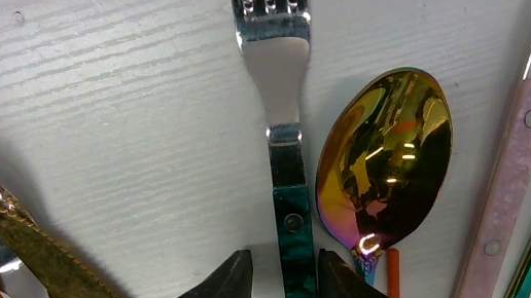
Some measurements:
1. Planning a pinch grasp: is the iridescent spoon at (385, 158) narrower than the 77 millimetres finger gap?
yes
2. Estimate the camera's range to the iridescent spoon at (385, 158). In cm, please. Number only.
11.5
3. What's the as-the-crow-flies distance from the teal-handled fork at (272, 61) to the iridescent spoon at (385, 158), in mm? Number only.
50
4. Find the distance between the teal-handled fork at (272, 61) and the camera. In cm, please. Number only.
13.2
